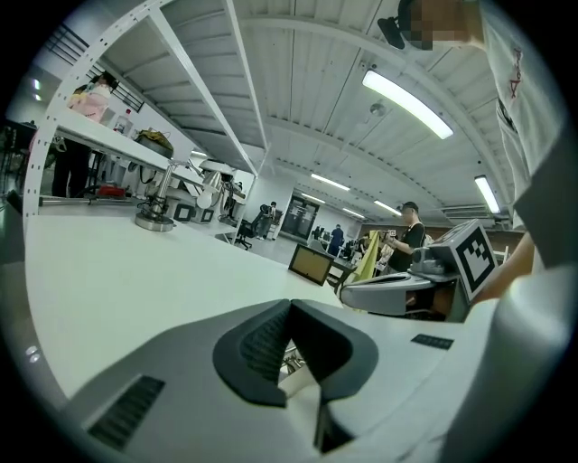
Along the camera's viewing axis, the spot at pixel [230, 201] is 127.9 centimetres out.
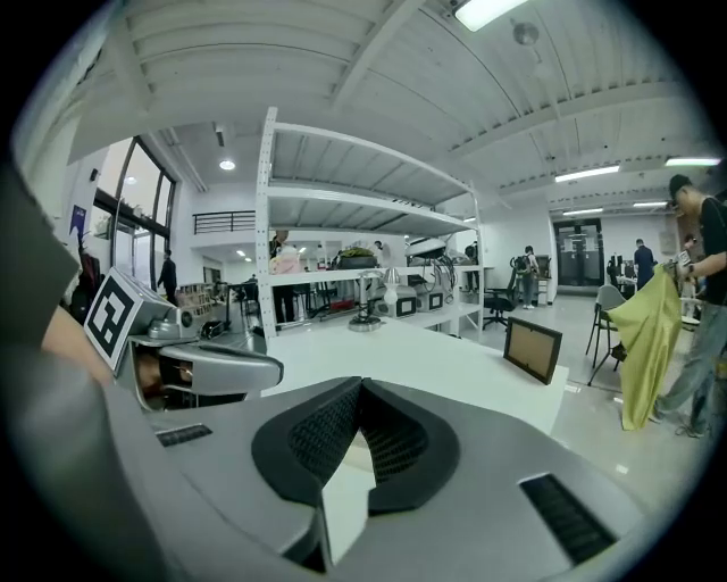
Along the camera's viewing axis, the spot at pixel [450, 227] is 149.9 centimetres out.
